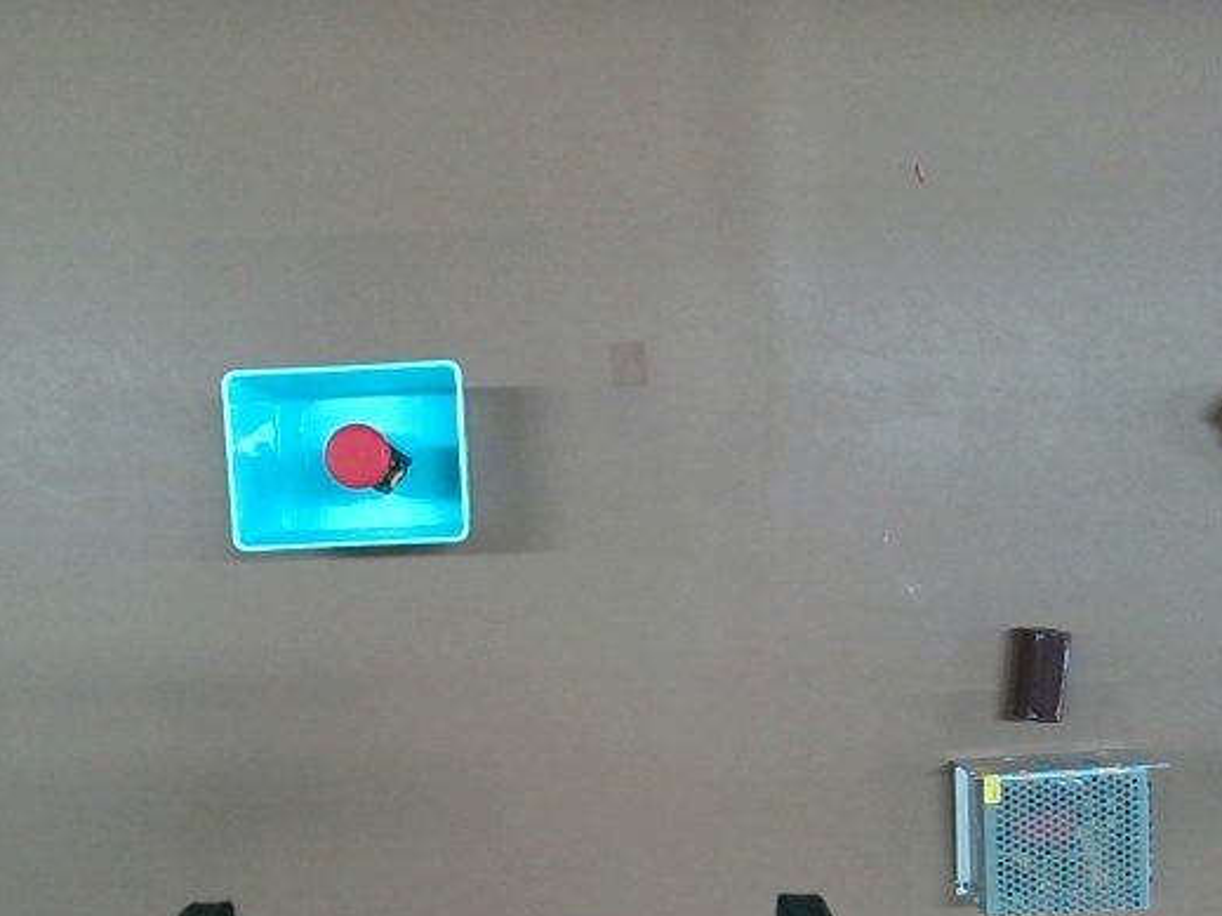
**Question:** how wide the red button near (356, 458) is? Tell me briefly.
**Answer:** About 4.0 centimetres.

**Question:** please estimate depth for the blue bin near (283, 413)
Tell me briefly.
**Answer:** Close to 61.9 centimetres.

**Question:** Give the depth of the red button near (356, 458) relative to the camera. Tell me briefly.
**Answer:** Maybe 54.2 centimetres.

